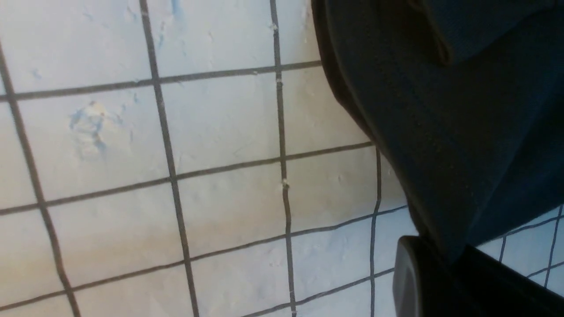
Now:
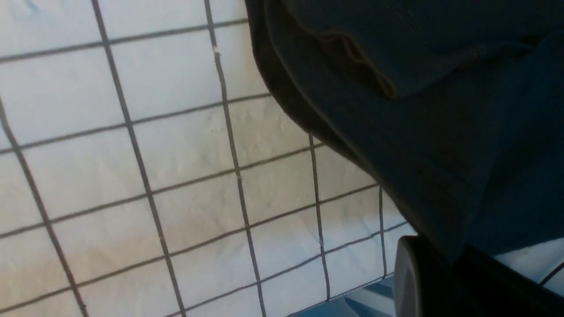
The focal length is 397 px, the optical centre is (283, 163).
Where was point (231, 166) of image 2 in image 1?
[287, 300]
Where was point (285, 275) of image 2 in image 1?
out of view
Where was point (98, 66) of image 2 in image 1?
[163, 208]
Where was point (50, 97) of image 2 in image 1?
[108, 241]
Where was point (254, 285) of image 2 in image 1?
out of view
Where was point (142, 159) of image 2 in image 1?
[196, 297]
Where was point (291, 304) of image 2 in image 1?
out of view
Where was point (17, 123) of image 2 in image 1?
[71, 267]
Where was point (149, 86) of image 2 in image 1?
[213, 225]
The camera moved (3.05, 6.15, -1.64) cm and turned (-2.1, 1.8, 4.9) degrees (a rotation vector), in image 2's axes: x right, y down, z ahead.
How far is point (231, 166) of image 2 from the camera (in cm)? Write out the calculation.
Match in image 1: (287, 300)
Lens distortion: small
With the camera's turn undone = (287, 300) rotated by (2.1, -1.8, -4.9) degrees = (285, 284)
Disparity in y = 284 - 166 = 118 px
Pixels from centre = 284 - 163 = 121 px
Depth = (focal length · move down - pixels from centre · move ahead) / disparity = (397 · 6.15 - 121 · (-1.64)) / 118 = (2441.55 - (-198.44)) / 118 = 2639.99 / 118 = 22.4 cm
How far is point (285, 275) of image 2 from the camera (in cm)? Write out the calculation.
Match in image 1: out of view, so can't triangulate
Depth ≈ 26.5 cm
